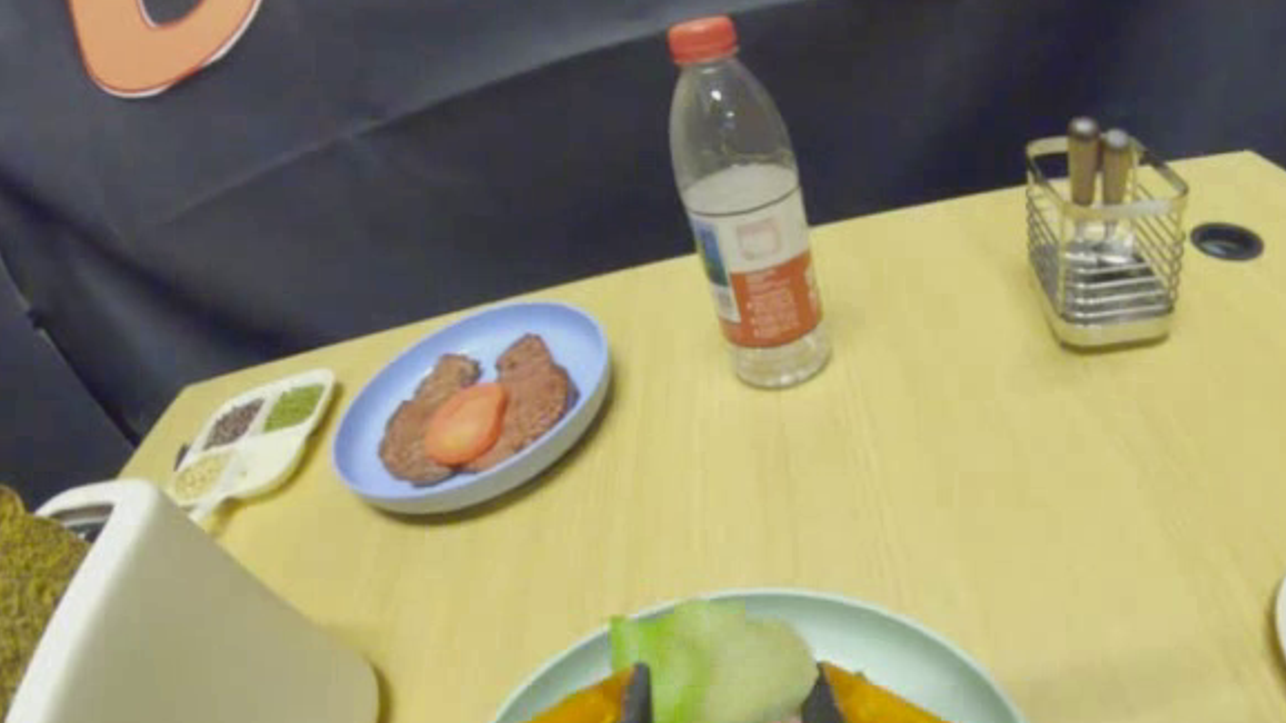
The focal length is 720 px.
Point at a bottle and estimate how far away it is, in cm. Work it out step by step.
Position in the image: (735, 161)
Opposite edges: (689, 217), (798, 185)
Span in the image = √((798 - 689)² + (217 - 185)²) = 114 px
True span ≈ 5.9 cm
Distance from the camera = focal length · true span / span in the image = 720 · 5.9 / 114 = 37.3 cm
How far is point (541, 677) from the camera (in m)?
0.24
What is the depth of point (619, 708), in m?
0.12
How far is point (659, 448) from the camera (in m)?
0.40
